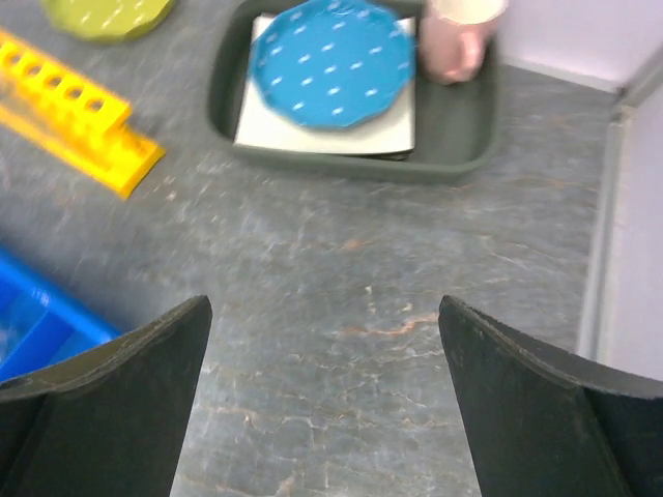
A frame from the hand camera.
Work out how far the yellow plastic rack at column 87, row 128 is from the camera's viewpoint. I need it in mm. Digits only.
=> 496
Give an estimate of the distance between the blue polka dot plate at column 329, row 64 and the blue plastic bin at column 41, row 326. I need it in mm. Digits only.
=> 433
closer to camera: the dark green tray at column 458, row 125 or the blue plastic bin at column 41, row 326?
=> blue plastic bin
